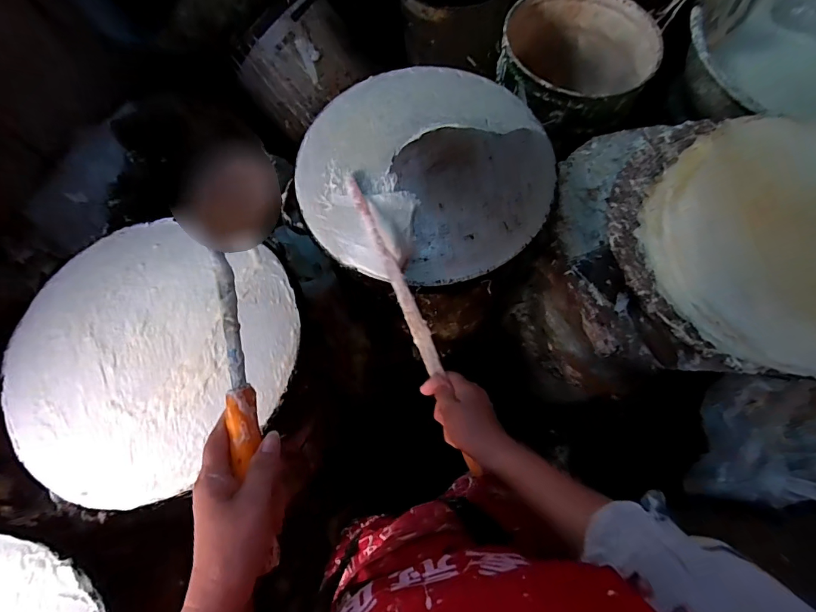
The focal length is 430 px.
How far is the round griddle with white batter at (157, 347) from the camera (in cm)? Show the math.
Opposite edges: (1, 363), (295, 363)
Physical size ≈ 36.3 cm
Size in the image = 295 − 1 = 294 px
Distance from the camera = focal length × physical size ÷ size in the image = 430 × 36.3 ÷ 294 = 53.1 cm
